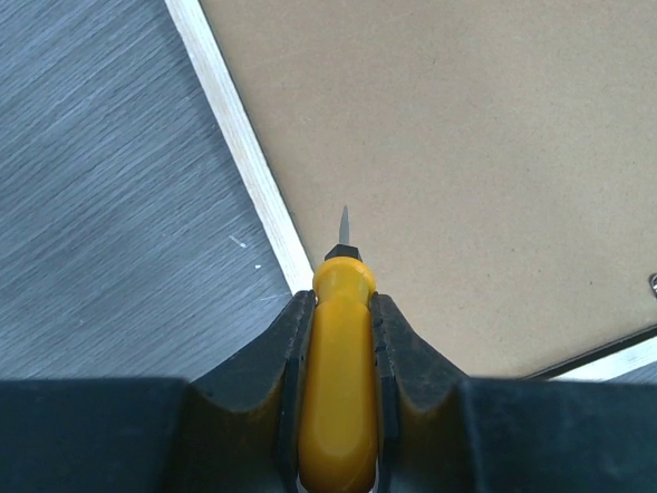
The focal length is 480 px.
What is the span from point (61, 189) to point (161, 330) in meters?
0.09

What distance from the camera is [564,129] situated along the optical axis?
25.4 cm

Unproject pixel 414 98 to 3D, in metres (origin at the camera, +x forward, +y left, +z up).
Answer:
(0.250, -0.045, 0.077)

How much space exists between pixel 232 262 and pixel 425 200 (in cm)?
11.3

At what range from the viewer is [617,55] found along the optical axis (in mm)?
246

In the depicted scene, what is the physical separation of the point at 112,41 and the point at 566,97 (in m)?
0.24

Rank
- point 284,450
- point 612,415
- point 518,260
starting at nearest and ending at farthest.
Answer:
point 612,415, point 284,450, point 518,260

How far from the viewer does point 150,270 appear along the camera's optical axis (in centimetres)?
27.4

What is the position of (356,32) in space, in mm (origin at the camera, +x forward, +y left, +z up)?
(243, -14, 108)

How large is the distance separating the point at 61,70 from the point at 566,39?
26.1 cm

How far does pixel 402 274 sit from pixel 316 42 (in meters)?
0.13

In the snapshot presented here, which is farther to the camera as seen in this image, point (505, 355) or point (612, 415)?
point (505, 355)

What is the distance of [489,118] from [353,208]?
8.6cm

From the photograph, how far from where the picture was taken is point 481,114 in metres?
0.25

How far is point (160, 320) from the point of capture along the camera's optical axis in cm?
28.0

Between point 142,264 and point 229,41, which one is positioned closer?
point 229,41

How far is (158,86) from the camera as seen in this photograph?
9.99 inches

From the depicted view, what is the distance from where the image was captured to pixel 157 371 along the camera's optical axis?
28.6cm

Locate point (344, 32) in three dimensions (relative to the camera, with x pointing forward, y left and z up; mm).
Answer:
(242, -8, 108)

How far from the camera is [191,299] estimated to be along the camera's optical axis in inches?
10.94

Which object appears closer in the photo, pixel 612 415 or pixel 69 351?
pixel 612 415

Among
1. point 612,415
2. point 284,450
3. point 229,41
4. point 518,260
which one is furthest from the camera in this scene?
point 518,260

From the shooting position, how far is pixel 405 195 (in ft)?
0.85
